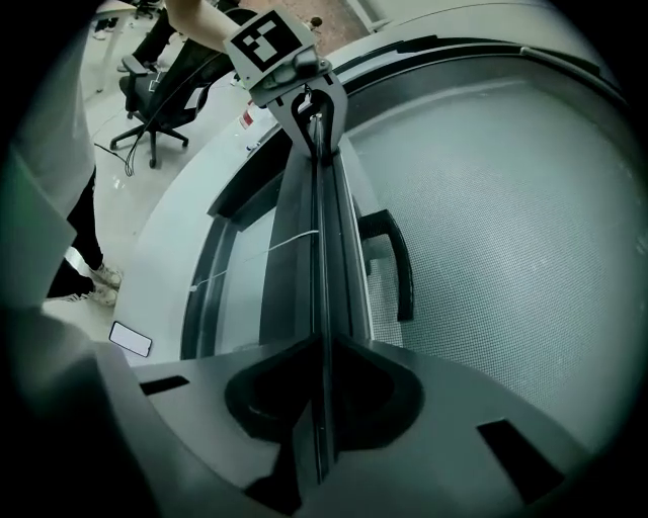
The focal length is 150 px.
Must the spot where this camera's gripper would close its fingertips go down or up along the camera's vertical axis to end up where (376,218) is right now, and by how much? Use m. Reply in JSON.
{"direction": "up", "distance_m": 0.102}

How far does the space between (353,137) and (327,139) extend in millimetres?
232

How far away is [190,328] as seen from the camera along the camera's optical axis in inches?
18.03

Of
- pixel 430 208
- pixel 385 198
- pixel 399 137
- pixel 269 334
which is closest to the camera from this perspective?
pixel 269 334

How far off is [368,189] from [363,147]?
0.497ft

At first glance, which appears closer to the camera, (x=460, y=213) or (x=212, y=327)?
(x=460, y=213)

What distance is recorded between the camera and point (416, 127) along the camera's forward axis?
0.236 m

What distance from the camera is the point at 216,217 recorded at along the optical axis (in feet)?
2.166

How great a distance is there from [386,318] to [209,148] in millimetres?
1194

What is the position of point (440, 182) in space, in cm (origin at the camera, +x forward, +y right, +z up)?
(17.3, 16.1, 10.9)

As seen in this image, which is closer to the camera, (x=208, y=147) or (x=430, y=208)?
(x=430, y=208)

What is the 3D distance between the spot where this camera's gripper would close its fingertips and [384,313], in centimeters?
8.8

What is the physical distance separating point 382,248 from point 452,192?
125 mm

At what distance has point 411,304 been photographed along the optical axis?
0.433 ft

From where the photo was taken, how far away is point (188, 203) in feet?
1.860

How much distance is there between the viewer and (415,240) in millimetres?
168

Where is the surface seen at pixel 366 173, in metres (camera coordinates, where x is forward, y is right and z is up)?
(0.256, 0.072, 0.160)

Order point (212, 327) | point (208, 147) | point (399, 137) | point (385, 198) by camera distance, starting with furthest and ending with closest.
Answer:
point (208, 147) → point (212, 327) → point (399, 137) → point (385, 198)

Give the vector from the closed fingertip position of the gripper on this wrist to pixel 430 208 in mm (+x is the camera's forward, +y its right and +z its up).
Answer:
(63, 141, 119)

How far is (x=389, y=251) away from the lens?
177 mm

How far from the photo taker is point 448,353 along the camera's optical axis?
0.394 feet

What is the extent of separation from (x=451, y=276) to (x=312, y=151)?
0.230 m

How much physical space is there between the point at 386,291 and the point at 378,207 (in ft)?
0.409

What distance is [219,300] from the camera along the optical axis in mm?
563

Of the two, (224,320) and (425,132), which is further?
(224,320)

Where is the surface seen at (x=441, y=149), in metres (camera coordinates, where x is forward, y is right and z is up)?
(0.188, 0.194, 0.187)

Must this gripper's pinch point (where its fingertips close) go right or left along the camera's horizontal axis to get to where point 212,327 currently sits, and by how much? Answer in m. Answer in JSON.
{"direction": "left", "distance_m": 0.465}
